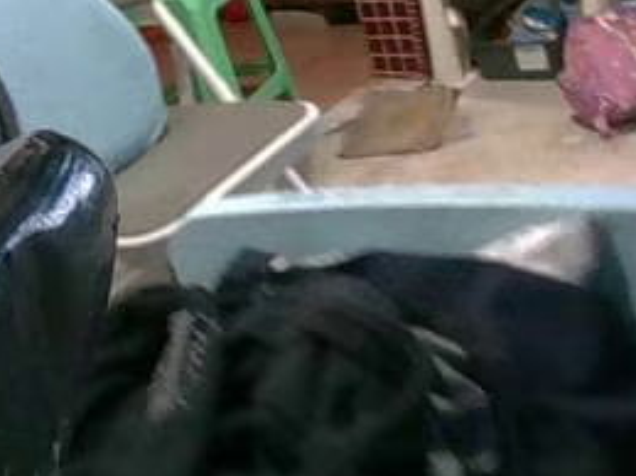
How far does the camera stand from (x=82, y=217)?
9.1 cm

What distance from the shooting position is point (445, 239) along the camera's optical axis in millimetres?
633

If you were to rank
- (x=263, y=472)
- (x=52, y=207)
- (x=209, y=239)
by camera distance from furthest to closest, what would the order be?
(x=209, y=239) → (x=263, y=472) → (x=52, y=207)

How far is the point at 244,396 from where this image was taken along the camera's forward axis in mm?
511

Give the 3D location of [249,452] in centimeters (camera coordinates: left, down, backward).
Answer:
(3.1, 9.8, -47.5)

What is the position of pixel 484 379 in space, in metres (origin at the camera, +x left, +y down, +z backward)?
(-0.082, 0.068, -0.495)

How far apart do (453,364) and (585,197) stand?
0.523ft

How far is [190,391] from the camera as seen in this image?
0.520m

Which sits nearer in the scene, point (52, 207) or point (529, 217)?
point (52, 207)

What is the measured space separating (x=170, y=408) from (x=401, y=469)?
13.1cm

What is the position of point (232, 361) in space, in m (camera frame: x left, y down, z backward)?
(0.044, 0.064, -0.535)

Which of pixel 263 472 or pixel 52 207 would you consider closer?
pixel 52 207

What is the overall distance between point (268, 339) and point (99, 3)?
3.529 feet

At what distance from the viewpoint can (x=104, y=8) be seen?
148.3 cm

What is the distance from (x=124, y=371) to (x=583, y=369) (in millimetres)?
252

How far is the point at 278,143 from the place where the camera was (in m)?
1.410

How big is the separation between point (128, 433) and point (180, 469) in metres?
0.060

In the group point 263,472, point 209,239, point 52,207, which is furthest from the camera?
point 209,239

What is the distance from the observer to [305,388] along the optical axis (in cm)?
48.9

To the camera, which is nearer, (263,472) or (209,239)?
(263,472)

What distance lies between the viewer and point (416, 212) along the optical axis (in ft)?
2.074

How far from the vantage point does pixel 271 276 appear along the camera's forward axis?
60.8 centimetres

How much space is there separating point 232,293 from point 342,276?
0.066m
